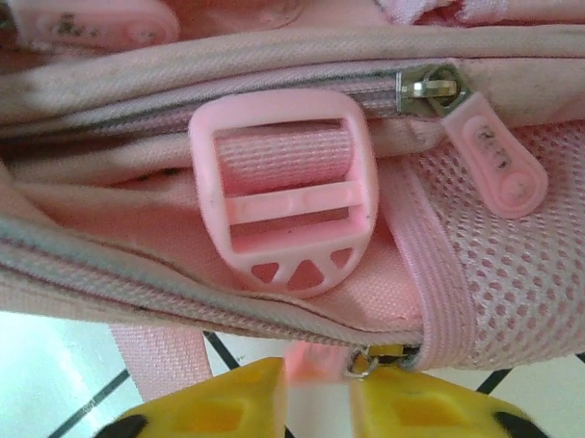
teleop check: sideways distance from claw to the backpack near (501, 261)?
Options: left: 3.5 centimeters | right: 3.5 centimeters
right: 3.5 centimeters

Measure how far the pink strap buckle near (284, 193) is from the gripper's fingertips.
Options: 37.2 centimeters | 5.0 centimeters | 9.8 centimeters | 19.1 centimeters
5.0 centimeters

